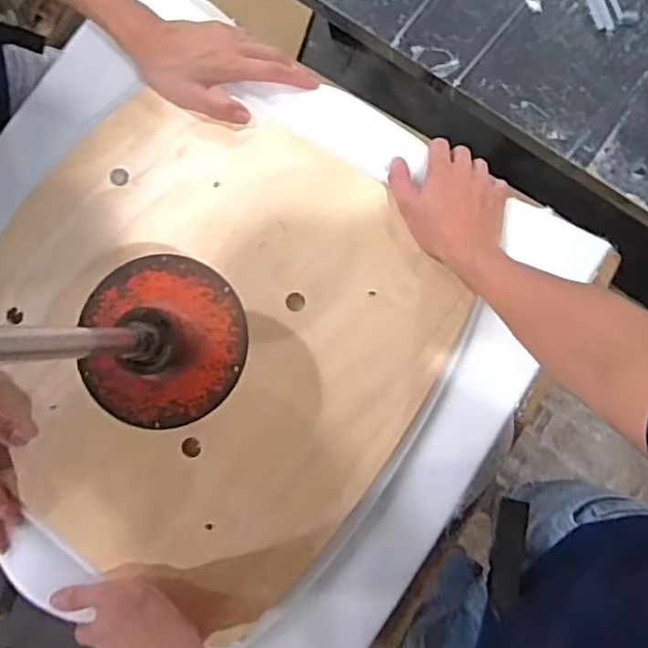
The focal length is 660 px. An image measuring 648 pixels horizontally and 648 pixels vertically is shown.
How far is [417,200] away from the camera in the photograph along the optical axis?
63.6cm

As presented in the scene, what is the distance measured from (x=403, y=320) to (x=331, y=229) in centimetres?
11.6

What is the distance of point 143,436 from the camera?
26.20 inches

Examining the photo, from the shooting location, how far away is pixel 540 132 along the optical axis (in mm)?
951

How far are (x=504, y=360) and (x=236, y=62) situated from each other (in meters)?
0.398

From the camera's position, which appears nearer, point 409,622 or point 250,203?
point 250,203

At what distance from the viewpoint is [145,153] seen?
2.201 ft

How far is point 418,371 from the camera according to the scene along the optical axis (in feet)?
2.104

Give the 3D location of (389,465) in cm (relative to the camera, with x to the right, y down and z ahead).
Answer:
(6.5, 13.5, 65.6)

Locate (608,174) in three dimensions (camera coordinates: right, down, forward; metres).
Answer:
(0.423, -0.222, 0.941)

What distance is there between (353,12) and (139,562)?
79.8cm

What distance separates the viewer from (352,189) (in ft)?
2.173

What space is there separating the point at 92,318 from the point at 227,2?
4.750 feet

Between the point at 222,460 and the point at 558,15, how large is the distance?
806mm

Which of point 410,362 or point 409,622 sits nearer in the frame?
point 410,362

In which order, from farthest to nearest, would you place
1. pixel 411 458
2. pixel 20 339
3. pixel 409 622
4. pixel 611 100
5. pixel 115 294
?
1. pixel 611 100
2. pixel 409 622
3. pixel 411 458
4. pixel 115 294
5. pixel 20 339

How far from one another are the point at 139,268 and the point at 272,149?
7.37 inches

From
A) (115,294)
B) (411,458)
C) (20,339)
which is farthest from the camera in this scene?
(411,458)

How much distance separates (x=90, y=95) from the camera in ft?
2.321

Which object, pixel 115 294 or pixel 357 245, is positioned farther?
pixel 357 245

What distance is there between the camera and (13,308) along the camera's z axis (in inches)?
26.70

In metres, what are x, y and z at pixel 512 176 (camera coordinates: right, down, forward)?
(0.536, -0.419, 1.815)

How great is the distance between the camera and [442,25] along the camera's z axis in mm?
969
